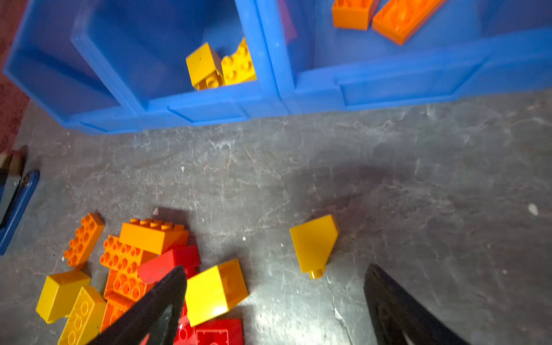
Q: A graduated filter darkens the photo progressively toward its bottom edge. Which of the yellow lego at (315, 235) or the yellow cube at (81, 329) gets darkened more?
A: the yellow cube
Q: Would moving the yellow brick at (204, 60) leftward in the camera view bring it horizontally closer to the yellow cube at (81, 329)?
A: yes
Q: A scanner reads this picture one horizontal line at a time, beginning with the bottom line. Which of the yellow lego at (315, 235) or the yellow brick at (204, 60) does it reach first?
A: the yellow lego
Q: For a time-of-flight sensor at the lens, would the yellow lego at (315, 235) or the yellow brick at (204, 60) return its echo later? Answer the yellow brick at (204, 60) or the yellow lego at (315, 235).
A: the yellow brick
Q: Which has fewer pixel columns between it and the image's right edge: the yellow brick at (204, 60) or the yellow lego at (315, 235)?
A: the yellow lego
Q: Scanning the picture left to right like English text, which would you reach first, the yellow lego at (315, 235) or the yellow cube at (81, 329)?
A: the yellow cube
